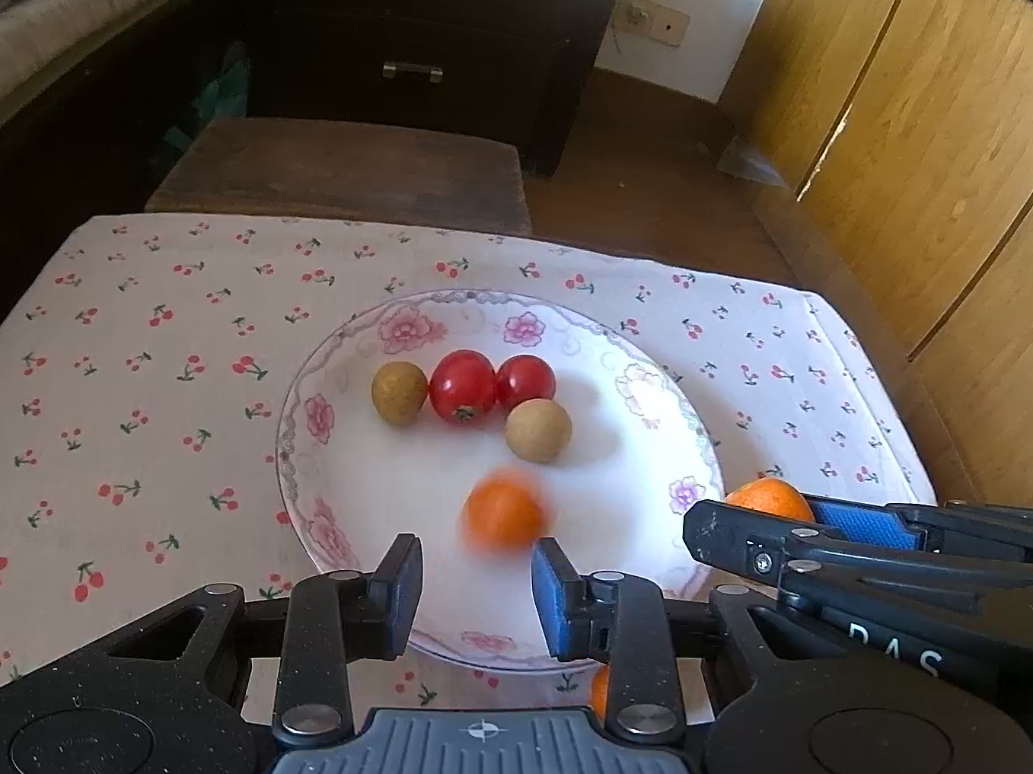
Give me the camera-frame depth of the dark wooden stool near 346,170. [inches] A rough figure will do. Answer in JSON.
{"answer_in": 15}
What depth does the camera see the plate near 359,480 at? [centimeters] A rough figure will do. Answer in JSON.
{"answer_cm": 23}
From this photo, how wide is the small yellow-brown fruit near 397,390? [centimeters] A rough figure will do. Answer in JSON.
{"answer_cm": 2}
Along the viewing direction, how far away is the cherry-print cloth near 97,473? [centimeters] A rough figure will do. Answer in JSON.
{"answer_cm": 21}
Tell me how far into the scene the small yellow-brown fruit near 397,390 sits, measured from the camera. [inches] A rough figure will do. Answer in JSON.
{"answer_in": 9}
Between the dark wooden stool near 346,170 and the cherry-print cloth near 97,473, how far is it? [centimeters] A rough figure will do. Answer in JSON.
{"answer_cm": 29}
